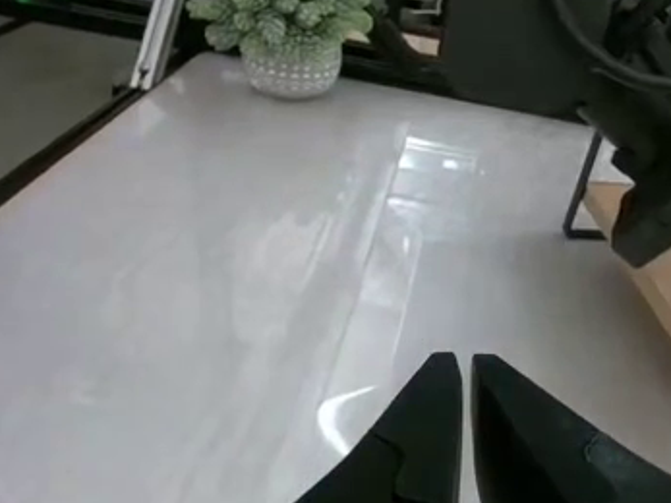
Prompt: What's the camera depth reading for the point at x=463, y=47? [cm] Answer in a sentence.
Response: Measured from the camera, the point at x=463, y=47 is 23.3 centimetres away.

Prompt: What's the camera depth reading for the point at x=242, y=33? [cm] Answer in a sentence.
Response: Measured from the camera, the point at x=242, y=33 is 57.9 centimetres away.

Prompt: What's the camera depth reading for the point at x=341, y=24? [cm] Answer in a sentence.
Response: Measured from the camera, the point at x=341, y=24 is 58.0 centimetres away.

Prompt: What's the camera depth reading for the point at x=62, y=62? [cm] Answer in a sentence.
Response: Measured from the camera, the point at x=62, y=62 is 295.2 centimetres away.

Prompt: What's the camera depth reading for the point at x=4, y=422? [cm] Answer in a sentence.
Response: Measured from the camera, the point at x=4, y=422 is 31.7 centimetres away.

